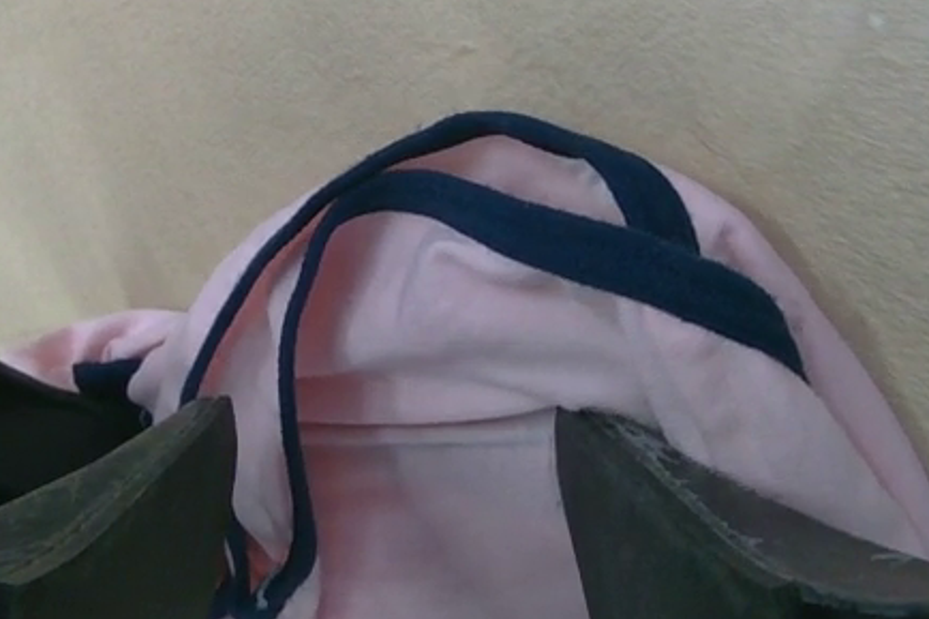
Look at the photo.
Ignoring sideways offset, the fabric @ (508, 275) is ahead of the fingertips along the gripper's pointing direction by 0.4 inches.
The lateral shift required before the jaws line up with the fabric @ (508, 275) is 0.7 inches right.
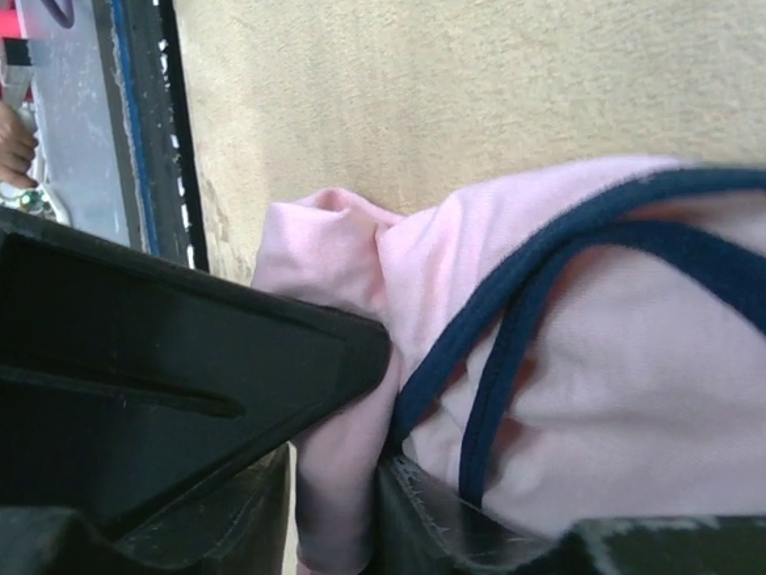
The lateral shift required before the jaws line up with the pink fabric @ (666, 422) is 1.9 inches right.
